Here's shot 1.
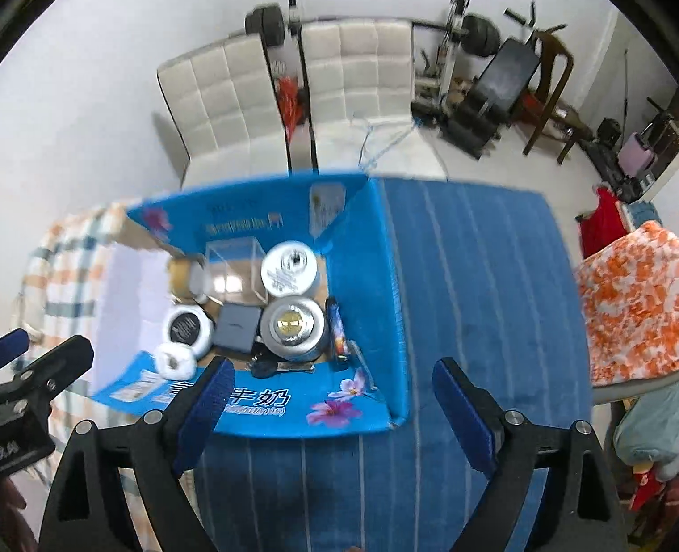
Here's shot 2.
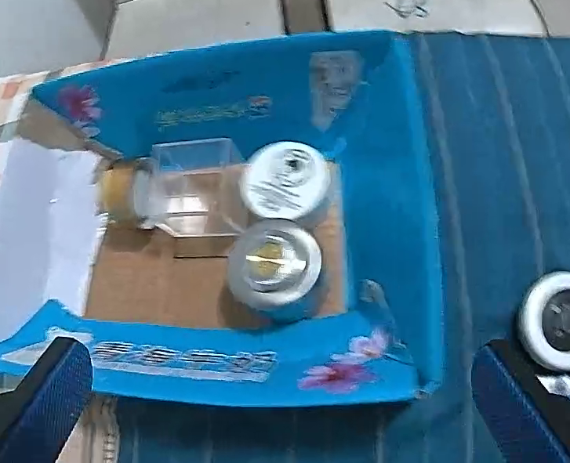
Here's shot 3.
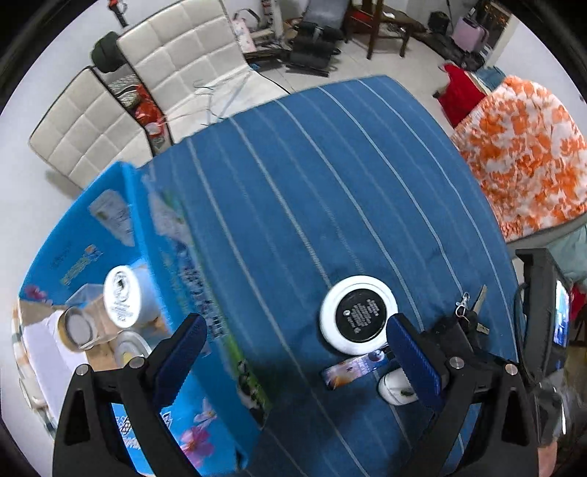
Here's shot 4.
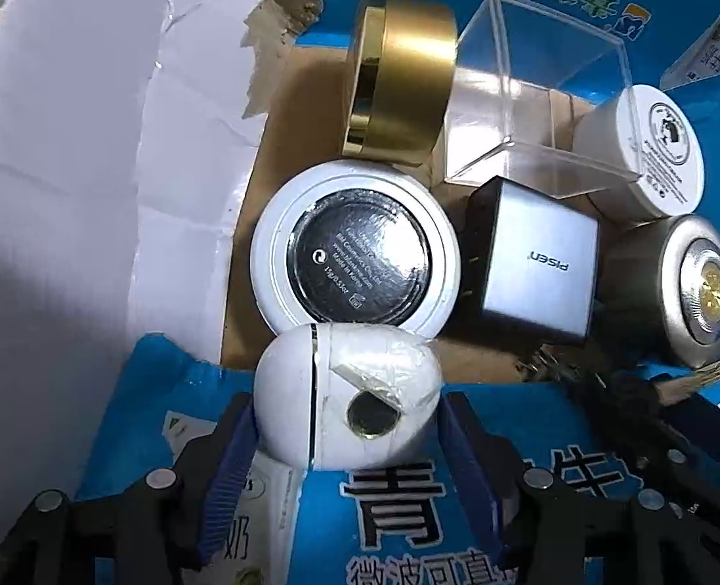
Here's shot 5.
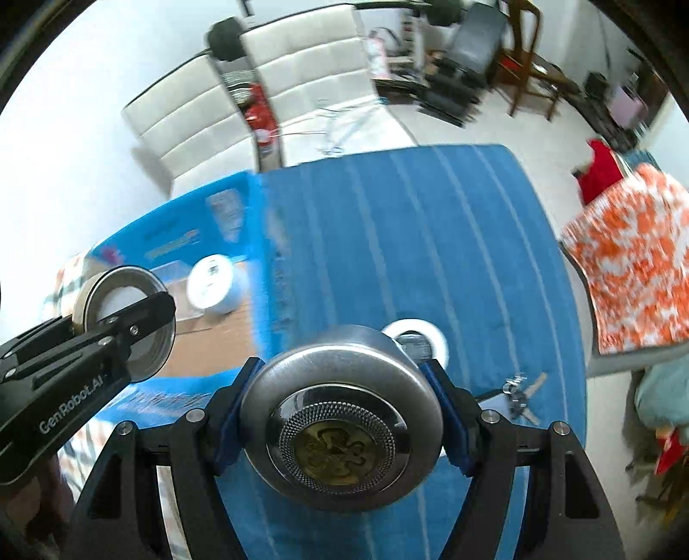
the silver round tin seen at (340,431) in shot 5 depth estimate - 7.4 cm
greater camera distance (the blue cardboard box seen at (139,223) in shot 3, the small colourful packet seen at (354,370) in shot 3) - the small colourful packet
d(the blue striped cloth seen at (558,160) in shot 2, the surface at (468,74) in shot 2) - 12.0 cm
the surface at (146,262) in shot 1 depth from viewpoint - 31.6 cm
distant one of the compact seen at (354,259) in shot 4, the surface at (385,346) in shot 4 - the compact seen at (354,259) in shot 4
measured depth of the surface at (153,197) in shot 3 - 16.2 cm
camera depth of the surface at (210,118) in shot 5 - 73.7 cm
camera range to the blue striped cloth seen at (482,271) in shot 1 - 35.2 cm
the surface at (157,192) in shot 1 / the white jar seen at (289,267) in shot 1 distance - 100.0 cm
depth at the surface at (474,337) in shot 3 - 17.7 cm
